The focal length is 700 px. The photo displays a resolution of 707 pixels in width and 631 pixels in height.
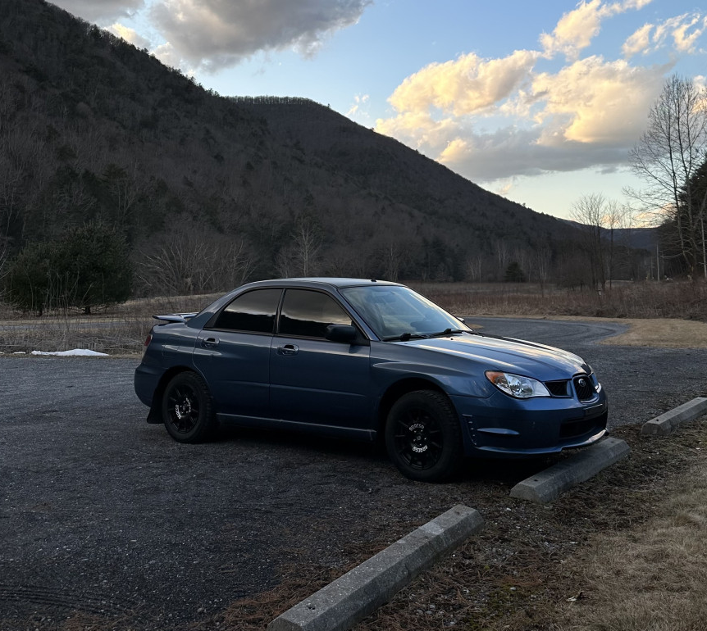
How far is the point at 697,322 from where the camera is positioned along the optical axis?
87.2 ft

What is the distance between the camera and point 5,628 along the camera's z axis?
10.7 ft

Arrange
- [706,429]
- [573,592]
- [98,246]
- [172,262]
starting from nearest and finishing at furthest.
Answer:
1. [573,592]
2. [706,429]
3. [98,246]
4. [172,262]

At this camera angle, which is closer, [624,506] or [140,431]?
[624,506]

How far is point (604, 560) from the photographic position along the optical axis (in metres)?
3.96

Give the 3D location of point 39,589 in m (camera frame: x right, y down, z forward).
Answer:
(-1.62, 1.42, 3.67)

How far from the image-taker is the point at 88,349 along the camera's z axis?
17516 mm

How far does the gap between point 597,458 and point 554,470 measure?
2.28ft

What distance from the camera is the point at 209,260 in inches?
2363

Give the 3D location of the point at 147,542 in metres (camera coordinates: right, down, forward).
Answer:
(-1.26, 1.39, 4.33)

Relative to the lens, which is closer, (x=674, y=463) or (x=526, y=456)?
(x=526, y=456)

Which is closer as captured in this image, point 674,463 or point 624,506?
point 624,506

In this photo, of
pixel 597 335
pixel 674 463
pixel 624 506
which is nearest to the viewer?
pixel 624 506

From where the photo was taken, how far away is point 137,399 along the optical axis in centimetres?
997

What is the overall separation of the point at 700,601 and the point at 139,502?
3682 millimetres

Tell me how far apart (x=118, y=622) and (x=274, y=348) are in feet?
11.0

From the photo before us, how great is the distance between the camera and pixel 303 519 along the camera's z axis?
4754 millimetres

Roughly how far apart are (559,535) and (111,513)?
3.01 m

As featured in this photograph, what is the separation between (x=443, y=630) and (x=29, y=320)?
85.7 feet

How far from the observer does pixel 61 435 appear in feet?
24.8

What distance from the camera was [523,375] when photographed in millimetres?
5377

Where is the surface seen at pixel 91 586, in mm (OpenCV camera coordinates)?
(-1369, 1417, 3716)

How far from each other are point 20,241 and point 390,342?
83.1 m
